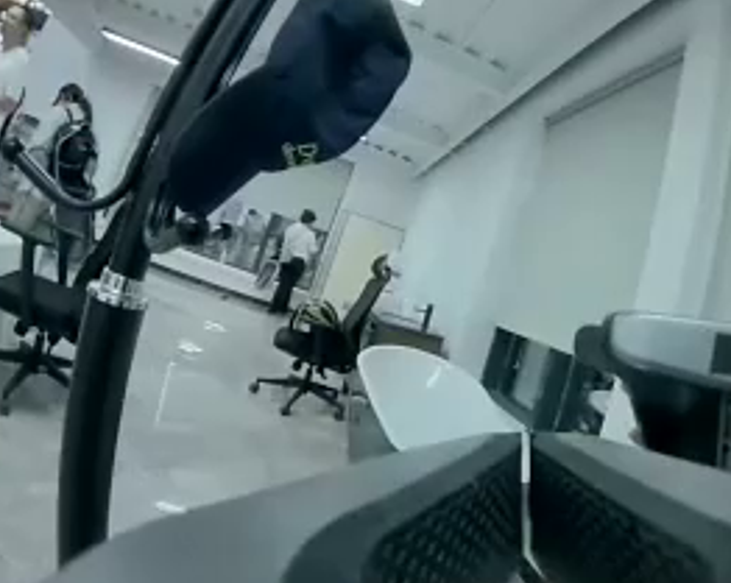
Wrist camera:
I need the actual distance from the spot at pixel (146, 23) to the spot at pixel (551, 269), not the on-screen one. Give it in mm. 5276 mm
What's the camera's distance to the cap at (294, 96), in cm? 32.7 cm
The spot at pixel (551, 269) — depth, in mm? 2462 mm
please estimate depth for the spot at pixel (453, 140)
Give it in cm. 405.3 cm
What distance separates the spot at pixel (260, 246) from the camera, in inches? 185.8 in
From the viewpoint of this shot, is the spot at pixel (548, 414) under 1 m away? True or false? false
